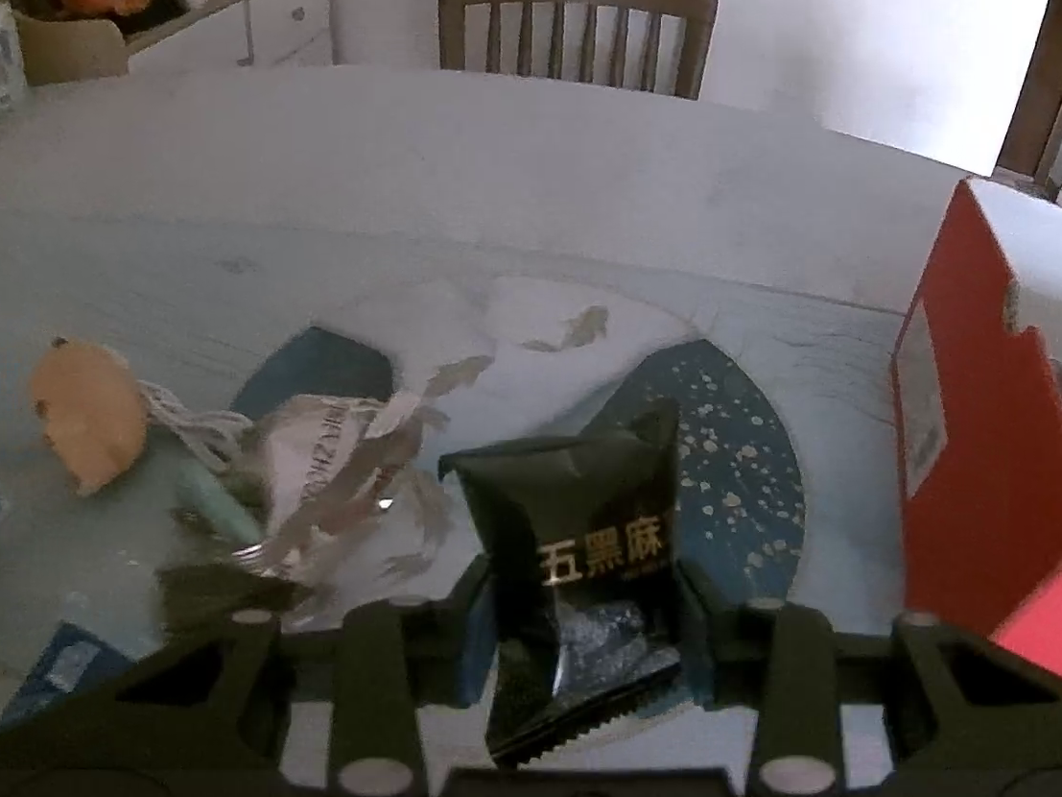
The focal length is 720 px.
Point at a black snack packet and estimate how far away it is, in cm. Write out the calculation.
Position in the image: (576, 518)
Edges: (557, 438), (607, 719)
Apparent size = sqrt((607 - 557)^2 + (719 - 438)^2) = 285 px
True size: about 5.4 cm
Distance = focal length * true size / apparent size = 720 * 5.4 / 285 = 13.6 cm
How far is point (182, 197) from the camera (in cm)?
41.5
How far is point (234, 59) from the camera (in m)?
0.855
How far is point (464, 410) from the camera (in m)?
0.300
